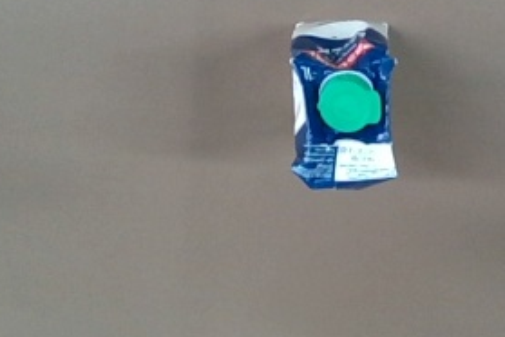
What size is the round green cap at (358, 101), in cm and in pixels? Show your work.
Physical size: about 3.4 cm
Endpoints: (319, 101), (381, 101)
Apparent size = 381 - 319 = 62 px
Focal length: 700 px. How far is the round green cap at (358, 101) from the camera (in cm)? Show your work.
Depth = focal length * physical size / apparent size = 700 * 3.4 / 62 = 38.4 cm
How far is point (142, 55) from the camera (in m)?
0.584
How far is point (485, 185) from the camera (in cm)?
60.3
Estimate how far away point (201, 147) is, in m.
0.602
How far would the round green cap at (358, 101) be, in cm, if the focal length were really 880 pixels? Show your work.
Depth = focal length * physical size / apparent size = 880 * 3.4 / 62 = 48.3 cm
